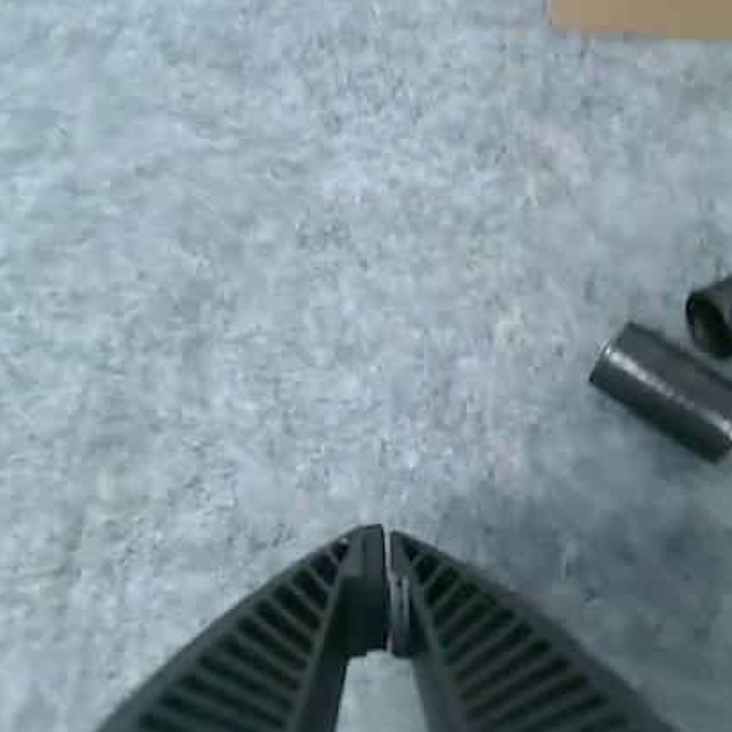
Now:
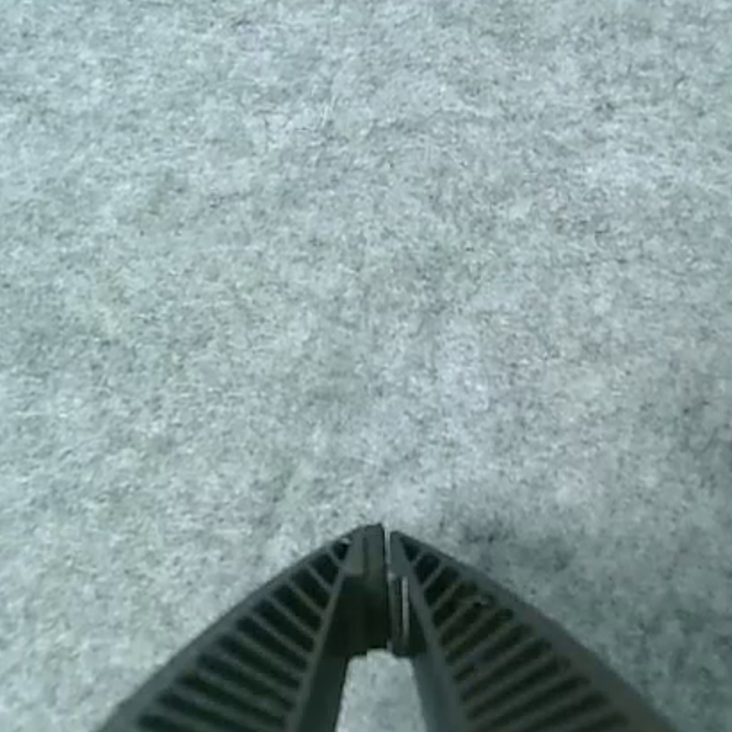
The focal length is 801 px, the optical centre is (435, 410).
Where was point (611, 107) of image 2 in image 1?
[339, 121]
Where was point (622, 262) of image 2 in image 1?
[364, 265]
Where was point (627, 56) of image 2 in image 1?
[347, 67]
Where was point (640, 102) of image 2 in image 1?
[364, 112]
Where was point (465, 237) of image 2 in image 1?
[216, 263]
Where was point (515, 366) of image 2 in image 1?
[277, 376]
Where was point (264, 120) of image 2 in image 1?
[3, 178]
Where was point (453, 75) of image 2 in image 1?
[185, 108]
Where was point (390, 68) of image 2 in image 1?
[123, 109]
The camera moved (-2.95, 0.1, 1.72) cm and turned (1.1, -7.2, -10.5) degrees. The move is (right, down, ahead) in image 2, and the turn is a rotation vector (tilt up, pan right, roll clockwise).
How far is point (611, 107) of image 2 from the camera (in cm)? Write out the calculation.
Same point in image 1: (339, 121)
Lens distortion: small
With the camera's turn undone = (339, 121) rotated by (-1.1, 7.2, 10.5) degrees = (492, 136)
Shift in x = 492 − 611 = -119 px
Pixels from centre = 492 − 435 = 57 px
Depth = (focal length × move right − pixels from centre × move ahead) / shift = (801 × (-2.95) − 57 × 1.72) / (-119) = (-2362.95 − 98.04) / (-119) = -2460.99 / (-119) = 20.7 cm
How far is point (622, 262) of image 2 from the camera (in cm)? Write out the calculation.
Same point in image 1: (364, 265)
Lens distortion: small
With the camera's turn undone = (364, 265) rotated by (-1.1, 7.2, 10.5) degrees = (490, 280)
Shift in x = 490 − 622 = -132 px
Pixels from centre = 490 − 435 = 55 px
Depth = (focal length × move right − pixels from centre × move ahead) / shift = (801 × (-2.95) − 55 × 1.72) / (-132) = (-2362.95 − 94.6) / (-132) = -2457.55 / (-132) = 18.6 cm
